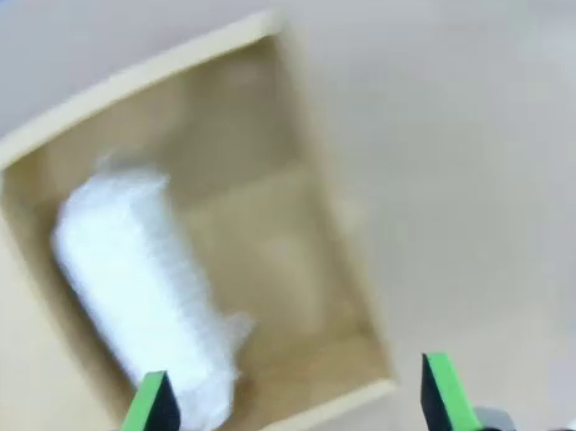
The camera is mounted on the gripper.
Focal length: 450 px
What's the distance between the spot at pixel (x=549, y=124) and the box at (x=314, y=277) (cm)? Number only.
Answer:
23.8
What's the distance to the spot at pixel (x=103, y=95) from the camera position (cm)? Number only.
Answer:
22.0
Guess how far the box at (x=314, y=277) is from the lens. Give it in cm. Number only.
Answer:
34.5
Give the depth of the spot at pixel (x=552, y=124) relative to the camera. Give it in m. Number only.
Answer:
0.335
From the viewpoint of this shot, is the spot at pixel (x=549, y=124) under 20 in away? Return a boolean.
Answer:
true
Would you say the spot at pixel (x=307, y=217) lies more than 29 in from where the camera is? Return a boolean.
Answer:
false
